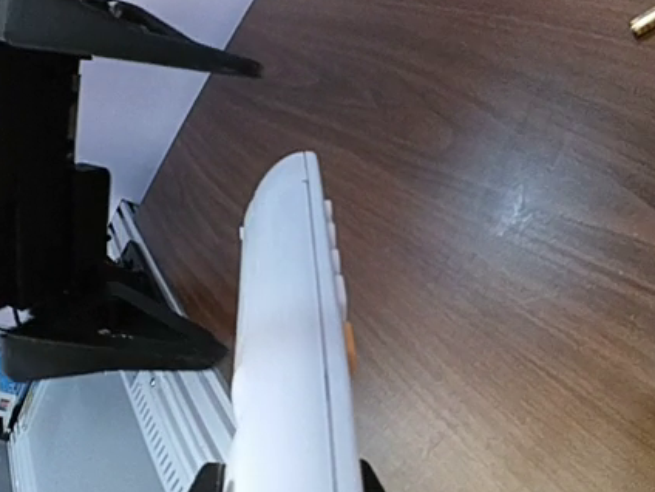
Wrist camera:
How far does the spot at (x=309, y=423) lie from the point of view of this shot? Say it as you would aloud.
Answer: seven centimetres
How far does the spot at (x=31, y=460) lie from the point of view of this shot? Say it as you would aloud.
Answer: seventy-five centimetres
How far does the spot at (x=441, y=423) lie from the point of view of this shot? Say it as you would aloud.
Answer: thirty centimetres
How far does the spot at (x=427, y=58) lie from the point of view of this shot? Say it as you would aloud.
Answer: forty centimetres
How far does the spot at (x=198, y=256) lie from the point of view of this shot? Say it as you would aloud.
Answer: fifty-five centimetres
